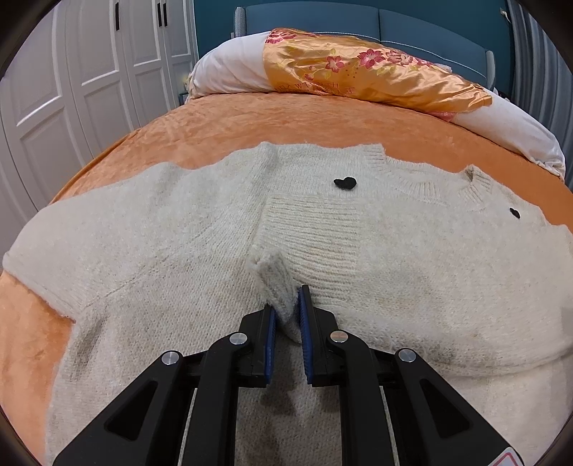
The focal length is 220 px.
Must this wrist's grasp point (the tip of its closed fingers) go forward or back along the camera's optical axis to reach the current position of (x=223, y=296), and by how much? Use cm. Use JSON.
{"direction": "back", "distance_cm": 1.9}

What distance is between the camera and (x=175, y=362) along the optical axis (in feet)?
0.20

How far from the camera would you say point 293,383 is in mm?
85

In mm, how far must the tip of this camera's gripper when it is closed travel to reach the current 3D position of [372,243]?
63

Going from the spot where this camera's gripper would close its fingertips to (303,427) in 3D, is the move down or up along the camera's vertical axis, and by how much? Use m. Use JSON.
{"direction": "down", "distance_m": 0.045}

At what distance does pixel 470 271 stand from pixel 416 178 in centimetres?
11.6

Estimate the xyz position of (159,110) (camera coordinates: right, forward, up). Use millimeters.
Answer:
(-876, 1142, 892)

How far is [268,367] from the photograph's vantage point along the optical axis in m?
0.07

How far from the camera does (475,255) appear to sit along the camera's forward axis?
0.12m

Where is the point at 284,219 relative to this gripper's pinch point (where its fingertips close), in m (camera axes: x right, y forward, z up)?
(-0.002, 0.020, 0.049)

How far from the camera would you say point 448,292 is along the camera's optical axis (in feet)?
0.34

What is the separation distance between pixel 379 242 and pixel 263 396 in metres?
0.11

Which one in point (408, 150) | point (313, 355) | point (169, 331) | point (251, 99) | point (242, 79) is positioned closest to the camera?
point (313, 355)

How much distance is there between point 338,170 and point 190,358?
0.19 meters

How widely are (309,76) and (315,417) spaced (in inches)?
30.06

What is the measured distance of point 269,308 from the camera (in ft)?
0.32

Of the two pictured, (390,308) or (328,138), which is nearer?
(390,308)

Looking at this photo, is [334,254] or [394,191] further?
[394,191]

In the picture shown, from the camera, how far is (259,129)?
1.054 feet

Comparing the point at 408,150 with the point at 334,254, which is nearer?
the point at 334,254

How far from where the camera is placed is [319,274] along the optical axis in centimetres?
12.0

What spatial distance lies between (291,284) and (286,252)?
2.4 centimetres

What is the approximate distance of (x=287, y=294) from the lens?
10.7cm

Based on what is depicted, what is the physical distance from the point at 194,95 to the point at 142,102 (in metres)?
0.68

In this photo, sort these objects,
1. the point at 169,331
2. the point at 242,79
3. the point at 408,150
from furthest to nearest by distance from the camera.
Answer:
the point at 242,79 → the point at 408,150 → the point at 169,331

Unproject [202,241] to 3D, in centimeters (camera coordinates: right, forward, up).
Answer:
(-5.6, 13.9, 0.0)

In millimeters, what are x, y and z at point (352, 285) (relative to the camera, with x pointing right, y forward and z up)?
(34, 114, -24)
